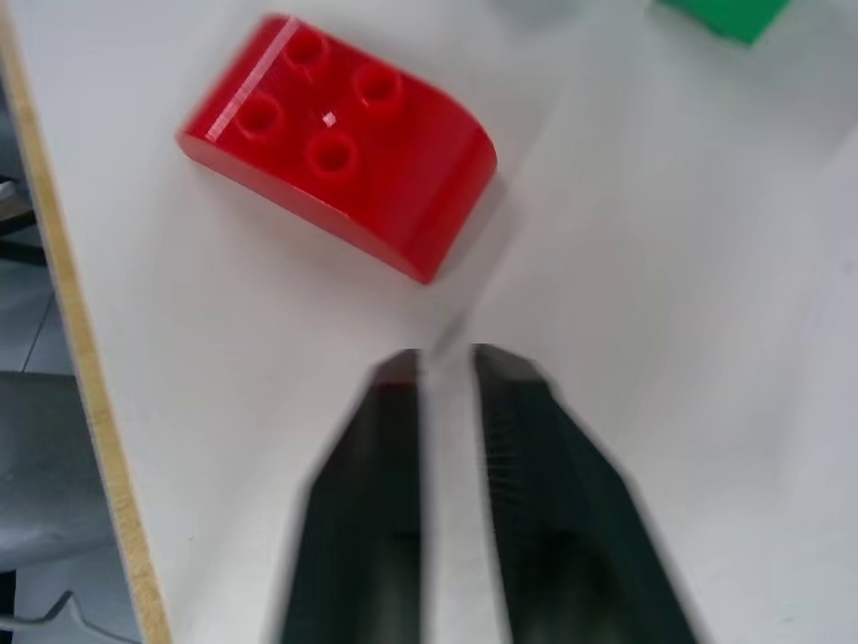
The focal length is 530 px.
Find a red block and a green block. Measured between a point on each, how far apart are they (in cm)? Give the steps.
Red block: at (309, 121), depth ~ 9.7 cm
Green block: at (746, 26), depth ~ 11.7 cm
Difference across the image ~ 9.7 cm
Depth difference = 11.7 - 9.7 = 2.0 cm
Total distance = sqrt(difference across the image**2 + depth difference**2) = sqrt(9.7**2 + 2.0**2) = 9.9 cm
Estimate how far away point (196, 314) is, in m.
0.114
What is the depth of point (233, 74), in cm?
10.2
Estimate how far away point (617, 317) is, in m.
0.113
